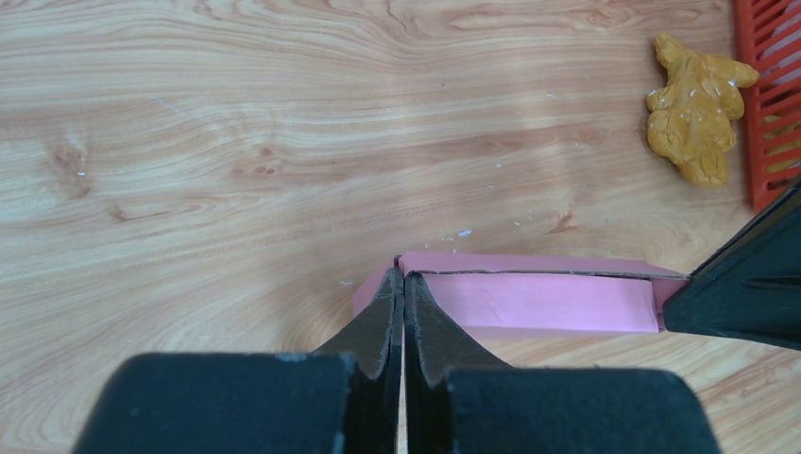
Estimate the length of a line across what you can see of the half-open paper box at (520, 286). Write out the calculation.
True span ~ 2.9 cm
Edges: (519, 331), (522, 256)
Span in the image = sqrt((522 - 519)**2 + (331 - 256)**2) = 75 px
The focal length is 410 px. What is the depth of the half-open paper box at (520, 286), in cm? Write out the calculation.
Distance = focal length * true span / span in the image = 410 * 2.9 / 75 = 15.9 cm
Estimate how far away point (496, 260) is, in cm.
16.0
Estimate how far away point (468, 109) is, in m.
0.27
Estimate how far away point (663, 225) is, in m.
0.30
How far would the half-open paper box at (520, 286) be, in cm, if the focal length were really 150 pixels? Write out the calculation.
Distance = focal length * true span / span in the image = 150 * 2.9 / 75 = 5.8 cm
